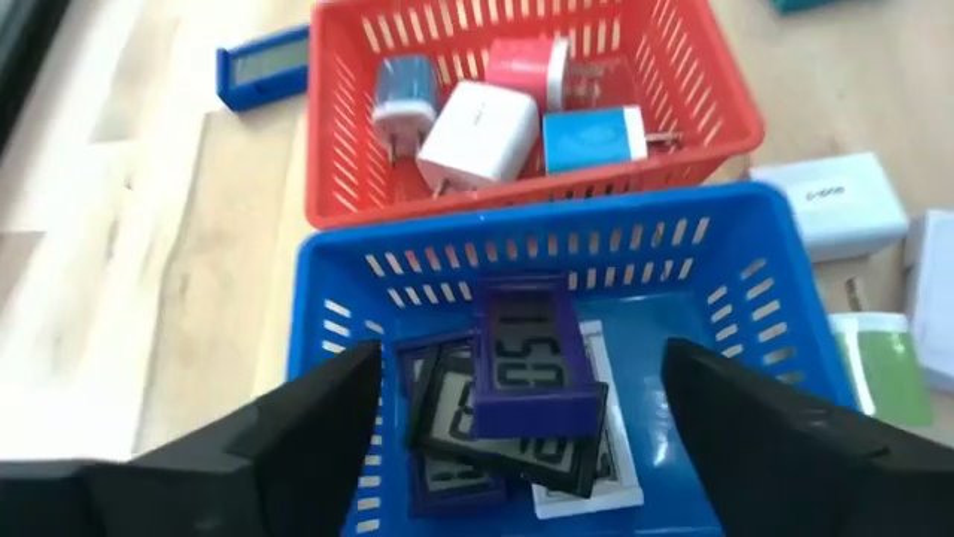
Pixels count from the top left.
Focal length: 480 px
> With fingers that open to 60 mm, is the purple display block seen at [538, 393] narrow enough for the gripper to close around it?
yep
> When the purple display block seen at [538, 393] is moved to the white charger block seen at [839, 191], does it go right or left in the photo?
right
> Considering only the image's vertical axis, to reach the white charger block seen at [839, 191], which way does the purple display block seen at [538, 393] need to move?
up
